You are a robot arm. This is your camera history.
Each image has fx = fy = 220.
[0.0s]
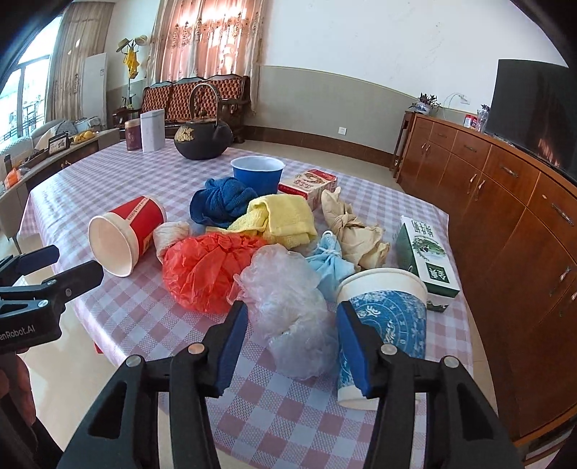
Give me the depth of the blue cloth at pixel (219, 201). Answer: 258 millimetres
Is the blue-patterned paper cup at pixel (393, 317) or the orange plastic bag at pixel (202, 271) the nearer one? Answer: the blue-patterned paper cup
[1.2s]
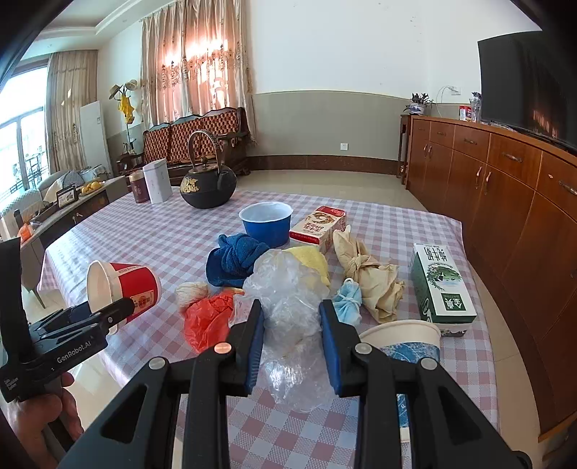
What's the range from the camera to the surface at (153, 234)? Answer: 420 millimetres
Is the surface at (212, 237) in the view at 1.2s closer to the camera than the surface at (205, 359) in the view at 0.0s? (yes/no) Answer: no
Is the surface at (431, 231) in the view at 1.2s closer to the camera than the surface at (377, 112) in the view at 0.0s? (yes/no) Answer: yes
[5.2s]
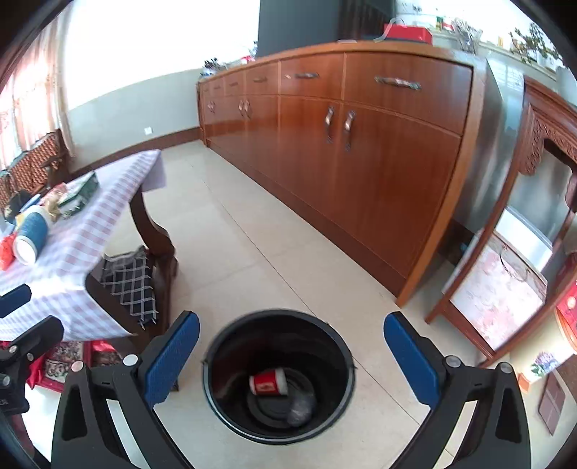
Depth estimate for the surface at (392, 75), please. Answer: 392 millimetres
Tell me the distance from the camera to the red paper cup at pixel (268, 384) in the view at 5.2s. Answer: 443 millimetres
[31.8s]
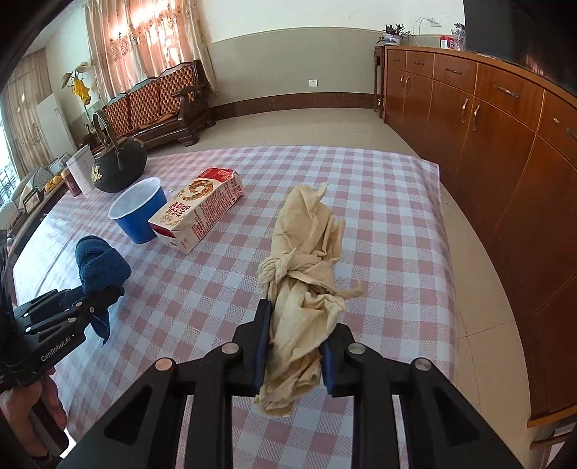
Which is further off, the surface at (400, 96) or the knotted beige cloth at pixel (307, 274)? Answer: the surface at (400, 96)
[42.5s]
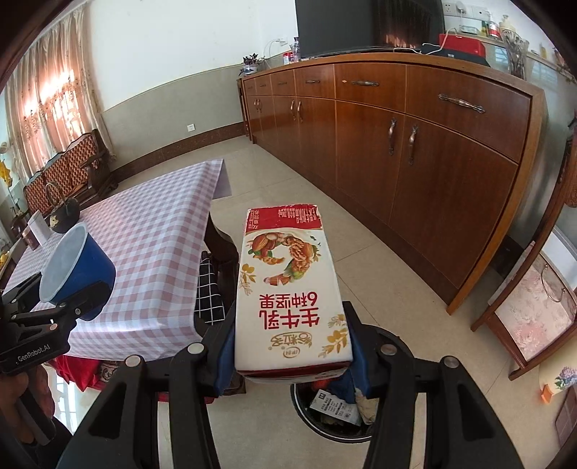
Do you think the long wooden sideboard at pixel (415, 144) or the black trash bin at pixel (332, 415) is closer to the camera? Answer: the black trash bin
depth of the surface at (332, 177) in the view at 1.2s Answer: 2275 millimetres
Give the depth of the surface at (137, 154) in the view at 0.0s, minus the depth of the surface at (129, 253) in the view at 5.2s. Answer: -176 millimetres
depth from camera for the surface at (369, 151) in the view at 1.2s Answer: 2326 millimetres
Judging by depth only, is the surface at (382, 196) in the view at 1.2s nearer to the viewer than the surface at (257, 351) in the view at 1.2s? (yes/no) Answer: no
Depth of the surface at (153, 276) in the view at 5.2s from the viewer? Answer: 632 millimetres
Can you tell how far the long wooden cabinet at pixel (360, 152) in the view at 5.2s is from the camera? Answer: 602 millimetres
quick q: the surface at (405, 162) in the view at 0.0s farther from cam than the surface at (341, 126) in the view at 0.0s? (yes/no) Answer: no
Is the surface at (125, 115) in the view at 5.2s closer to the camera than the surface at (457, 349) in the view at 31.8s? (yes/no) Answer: no
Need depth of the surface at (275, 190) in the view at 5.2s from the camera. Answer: 1174 millimetres
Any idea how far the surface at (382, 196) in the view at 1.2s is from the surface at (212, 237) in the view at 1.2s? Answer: 1751 millimetres
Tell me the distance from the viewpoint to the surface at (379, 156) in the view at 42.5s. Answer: 726 millimetres
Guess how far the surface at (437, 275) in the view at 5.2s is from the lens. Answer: 782 millimetres
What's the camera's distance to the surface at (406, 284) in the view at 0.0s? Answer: 133 millimetres
